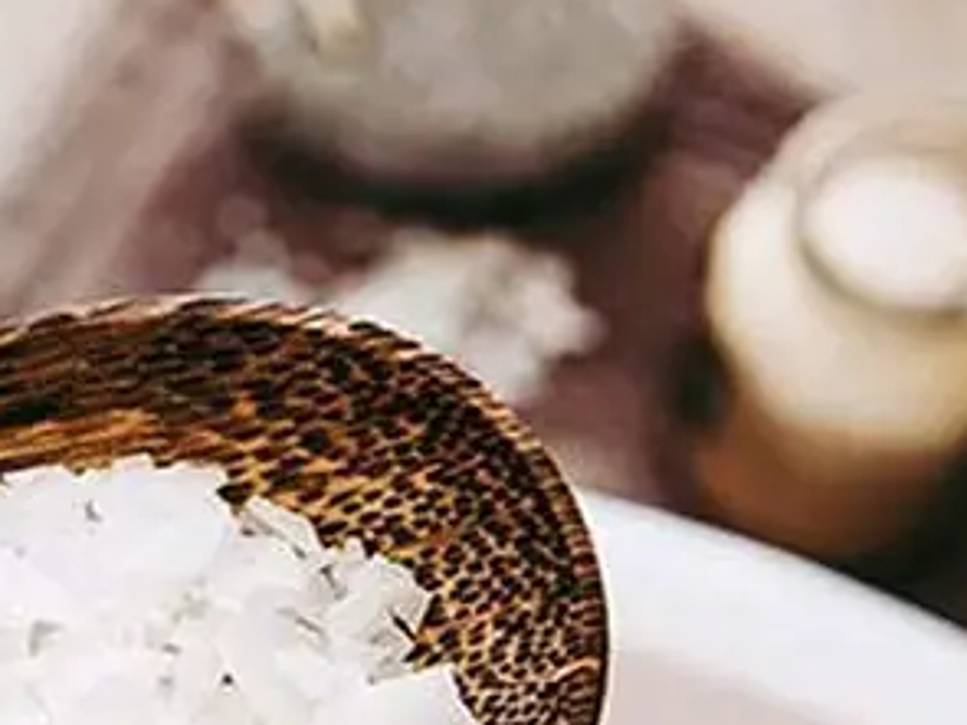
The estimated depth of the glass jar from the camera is 870 mm.
